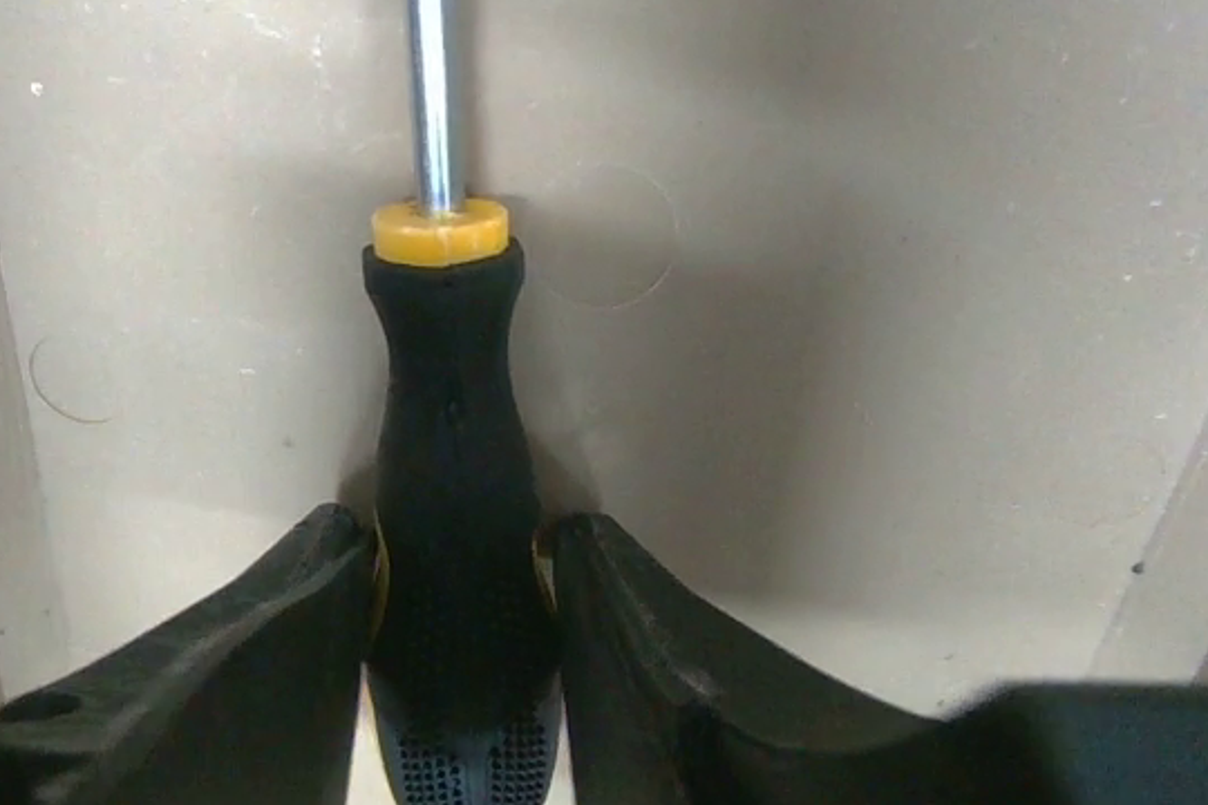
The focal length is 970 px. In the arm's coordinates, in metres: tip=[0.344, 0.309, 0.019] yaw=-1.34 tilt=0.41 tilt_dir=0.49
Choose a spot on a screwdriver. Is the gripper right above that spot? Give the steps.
Screwdriver: at (464, 647)
Going straight down, the gripper lands at: (460, 524)
Gap right in the image: about 0.003 m
Gap up in the image: about -0.005 m
Image right, in the arm's axes = (cos(yaw), sin(yaw)) = (cos(-1.34), sin(-1.34)) = (0.229, -0.973)
Image up, in the arm's axes = (-sin(yaw), cos(yaw)) = (0.973, 0.229)
Move = gap right * image right + gap up * image up = 0.003 * (0.229, -0.973) + (-0.005) * (0.973, 0.229) = (-0.004, -0.004) m
Target = tip + move = (0.344, 0.309) + (-0.004, -0.004) = (0.340, 0.305) m
Distance to move = sqrt((-0.004)^2 + (-0.004)^2) = 0.006 m
Lined up (within 0.02 m)? 0.006 < 0.02, so yes
